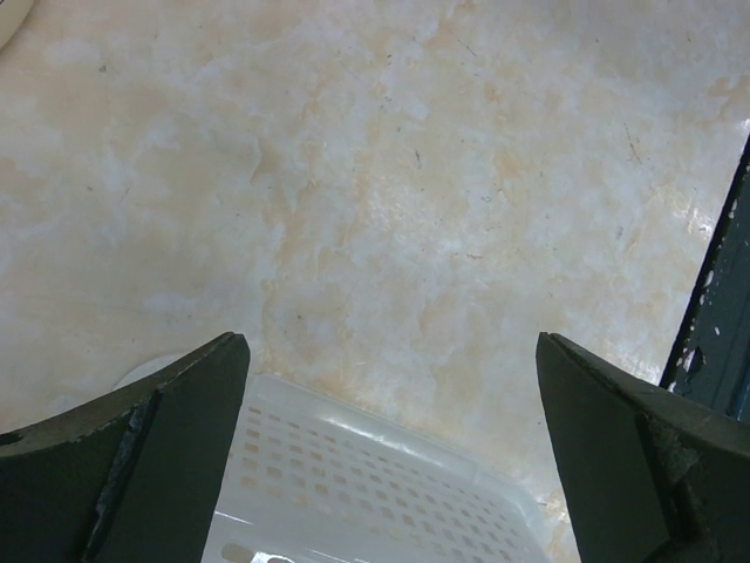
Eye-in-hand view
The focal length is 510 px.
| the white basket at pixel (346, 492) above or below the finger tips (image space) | Below |
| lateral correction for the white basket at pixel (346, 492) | Left: 1.9 centimeters |
